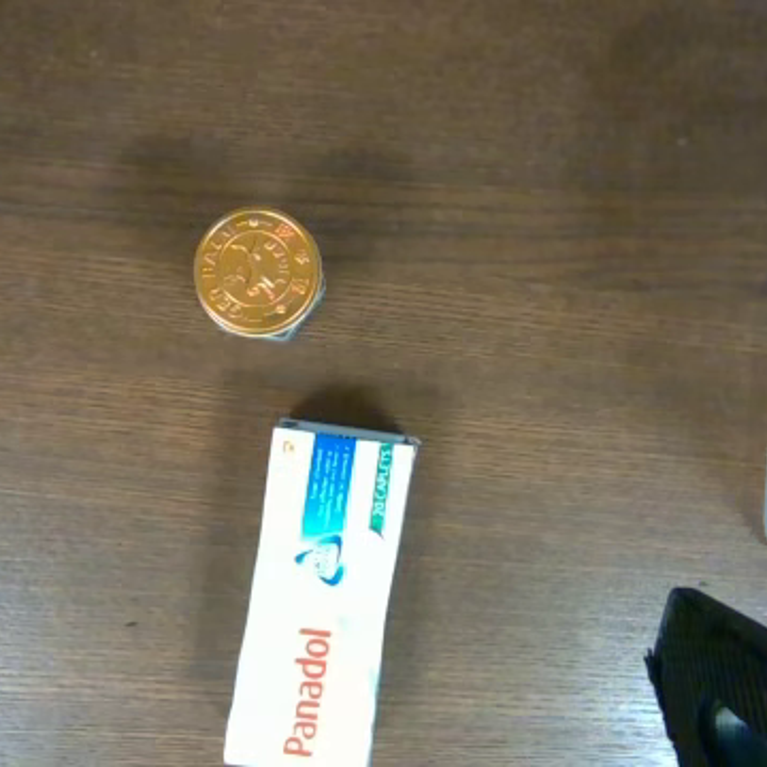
the gold-lidded small jar width across	4 centimetres
